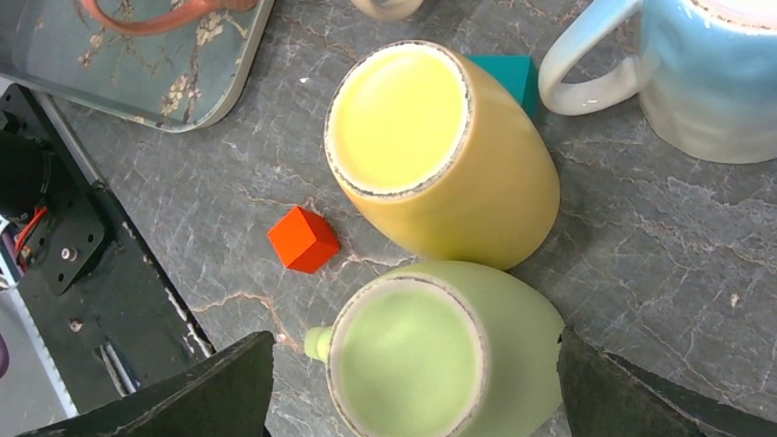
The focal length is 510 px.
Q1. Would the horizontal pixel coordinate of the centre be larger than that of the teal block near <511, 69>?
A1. no

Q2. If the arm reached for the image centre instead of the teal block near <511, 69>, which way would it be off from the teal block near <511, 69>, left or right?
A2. left

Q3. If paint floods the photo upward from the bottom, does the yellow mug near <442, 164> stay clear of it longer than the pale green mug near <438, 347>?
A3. yes

